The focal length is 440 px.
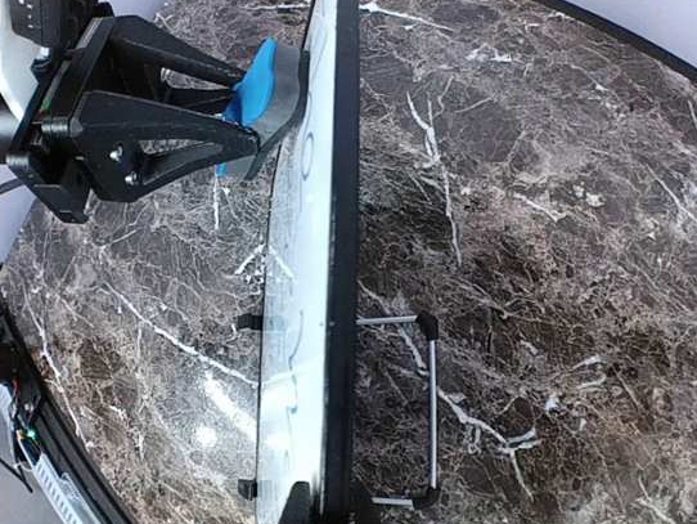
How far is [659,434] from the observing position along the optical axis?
26.4 cm

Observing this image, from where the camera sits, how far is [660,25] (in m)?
0.30

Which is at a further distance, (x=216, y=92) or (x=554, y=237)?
(x=554, y=237)

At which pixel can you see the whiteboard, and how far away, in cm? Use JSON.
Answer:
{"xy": [340, 223], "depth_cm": 9.3}

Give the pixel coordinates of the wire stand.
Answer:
(434, 403)

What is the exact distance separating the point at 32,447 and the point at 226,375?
37.3 cm

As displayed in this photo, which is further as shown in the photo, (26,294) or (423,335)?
(26,294)

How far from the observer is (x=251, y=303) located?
1.312 feet

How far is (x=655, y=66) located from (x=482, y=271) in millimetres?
266

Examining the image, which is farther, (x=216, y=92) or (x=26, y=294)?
(x=26, y=294)

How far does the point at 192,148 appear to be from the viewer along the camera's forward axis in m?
0.19

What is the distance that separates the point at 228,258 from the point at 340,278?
0.35 meters

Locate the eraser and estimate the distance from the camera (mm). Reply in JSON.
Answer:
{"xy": [265, 86], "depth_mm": 165}

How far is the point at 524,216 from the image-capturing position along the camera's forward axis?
33.7 cm

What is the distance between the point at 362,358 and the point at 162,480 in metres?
0.25

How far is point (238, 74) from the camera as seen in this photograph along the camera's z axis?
0.620 ft

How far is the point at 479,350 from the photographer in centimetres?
32.7

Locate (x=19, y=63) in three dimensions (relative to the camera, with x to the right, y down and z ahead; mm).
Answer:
(-132, -82, 132)

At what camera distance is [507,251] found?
1.102 ft

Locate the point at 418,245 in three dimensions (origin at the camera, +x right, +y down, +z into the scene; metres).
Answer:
(0.058, -0.014, 0.361)
